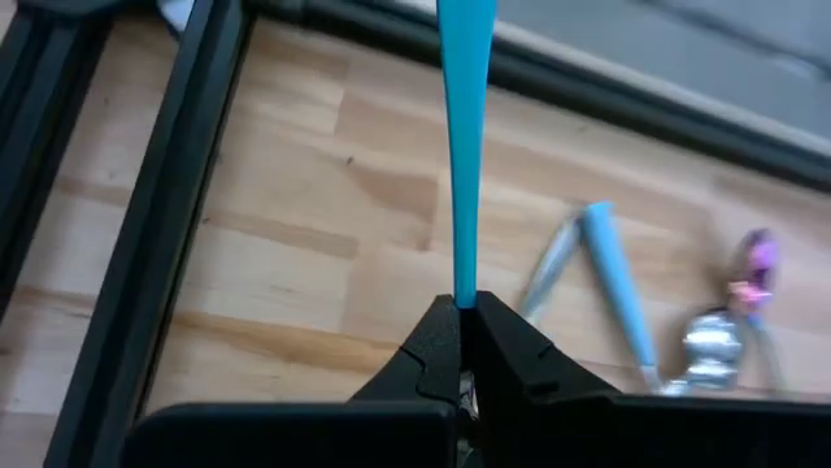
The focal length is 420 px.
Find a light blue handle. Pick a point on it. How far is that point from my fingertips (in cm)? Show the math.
Where the fingertips would meet: at (458, 311), depth ≈ 11.0 cm
Light blue handle: at (599, 225), depth ≈ 22.5 cm
Ahead = object depth - fingertip depth = 22.5 - 11.0 = 11.5 cm
Right of the fingertips ≈ 8.6 cm
Down from the fingertips ≈ -2.6 cm
Total distance = sqrt(ahead^2 + right^2 + down^2) = sqrt(11.5^2 + 8.6^2 + (-2.6)^2) = 14.6 cm
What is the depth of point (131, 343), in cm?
14.9
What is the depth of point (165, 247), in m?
0.158
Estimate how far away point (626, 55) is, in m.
0.257
